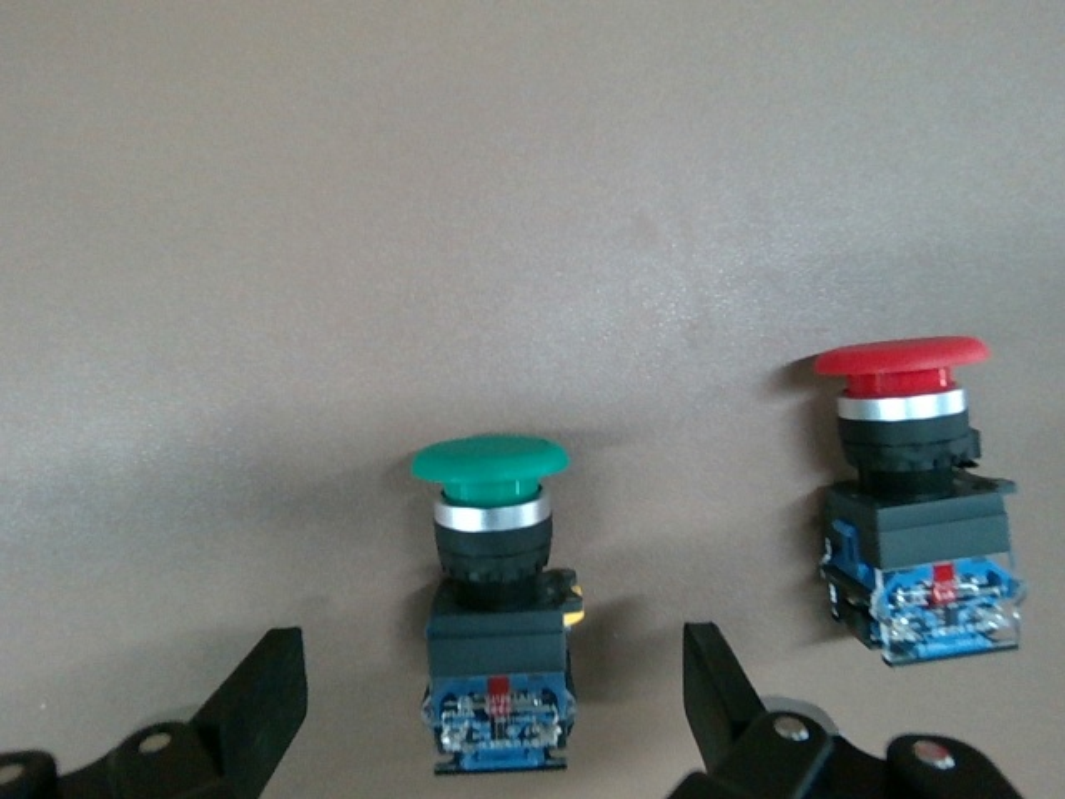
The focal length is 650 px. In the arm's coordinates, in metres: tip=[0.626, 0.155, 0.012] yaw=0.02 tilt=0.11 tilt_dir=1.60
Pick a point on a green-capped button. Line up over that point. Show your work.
Green-capped button: pixel (491, 585)
Where the gripper would land: (493, 636)
Offset right in the image ≈ 0.000 m
Offset up in the image ≈ 0.016 m
Image right, in the arm's axes = (cos(yaw), sin(yaw)) = (cos(0.02), sin(0.02)) = (1.000, 0.020)
Image up, in the arm's axes = (-sin(yaw), cos(yaw)) = (-0.020, 1.000)
Move = offset right × image right + offset up × image up = 0.000 × (1.000, 0.020) + 0.016 × (-0.020, 1.000) = (0.000, 0.016) m
New position = tip + move = (0.626, 0.155) + (0.000, 0.016) = (0.626, 0.171) m
Distance to move = √(0.000² + 0.016²) = 0.016 m
Lined up to begin with (within 0.02 m)? 0.016 < 0.02, so yes
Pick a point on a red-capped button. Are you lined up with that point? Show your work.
Red-capped button: pixel (906, 498)
Where the gripper would land: (493, 636)
Offset right in the image ≈ 0.102 m
Offset up in the image ≈ 0.034 m
Image right, in the arm's axes = (cos(yaw), sin(yaw)) = (cos(0.02), sin(0.02)) = (1.000, 0.020)
Image up, in the arm's axes = (-sin(yaw), cos(yaw)) = (-0.020, 1.000)
Move = offset right × image right + offset up × image up = 0.102 × (1.000, 0.020) + 0.034 × (-0.020, 1.000) = (0.101, 0.036) m
New position = tip + move = (0.626, 0.155) + (0.101, 0.036) = (0.727, 0.191) m
Distance to move = √(0.101² + 0.036²) = 0.107 m
Lined up (within 0.02 m)? 0.107 ≥ 0.02, so no
